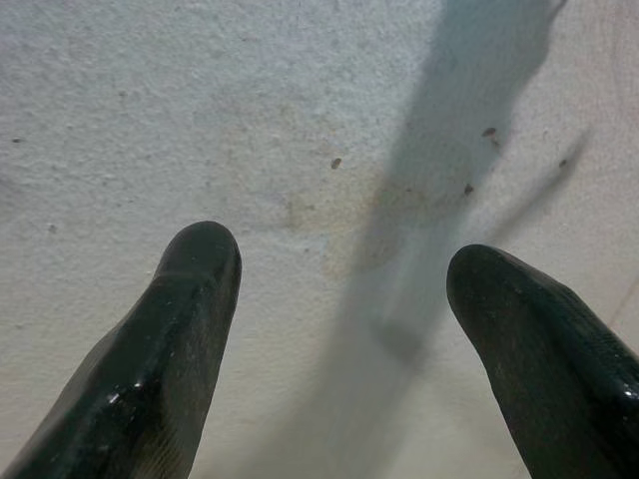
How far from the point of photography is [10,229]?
12.6 cm

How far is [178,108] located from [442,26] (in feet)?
0.30

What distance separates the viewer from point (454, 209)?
0.619 ft

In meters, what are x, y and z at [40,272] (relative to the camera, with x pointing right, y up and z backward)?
(-0.097, -0.012, -0.138)

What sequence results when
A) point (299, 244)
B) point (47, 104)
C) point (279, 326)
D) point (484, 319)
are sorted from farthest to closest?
1. point (279, 326)
2. point (299, 244)
3. point (47, 104)
4. point (484, 319)

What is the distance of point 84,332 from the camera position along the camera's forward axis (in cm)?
15.9

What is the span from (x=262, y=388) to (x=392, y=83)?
6.58 inches

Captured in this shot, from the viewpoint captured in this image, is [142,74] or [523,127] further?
[523,127]

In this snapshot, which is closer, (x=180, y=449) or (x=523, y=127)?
(x=180, y=449)

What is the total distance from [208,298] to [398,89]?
0.11 m

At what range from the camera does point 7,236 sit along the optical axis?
127 mm

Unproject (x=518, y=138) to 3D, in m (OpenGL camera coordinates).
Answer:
(0.085, 0.044, -0.177)

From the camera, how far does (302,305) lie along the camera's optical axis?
0.634ft

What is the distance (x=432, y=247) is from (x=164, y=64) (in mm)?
141

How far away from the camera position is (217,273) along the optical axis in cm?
8.0

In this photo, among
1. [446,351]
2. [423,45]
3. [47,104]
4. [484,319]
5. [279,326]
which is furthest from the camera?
[446,351]

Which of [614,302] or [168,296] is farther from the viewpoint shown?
[614,302]

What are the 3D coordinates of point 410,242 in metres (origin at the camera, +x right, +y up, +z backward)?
(0.041, -0.002, -0.192)

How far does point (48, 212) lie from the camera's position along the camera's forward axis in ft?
0.42

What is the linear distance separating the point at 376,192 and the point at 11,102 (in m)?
0.12

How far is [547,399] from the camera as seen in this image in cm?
6.7

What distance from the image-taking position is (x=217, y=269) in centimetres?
8.1

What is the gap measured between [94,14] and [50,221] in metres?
0.07
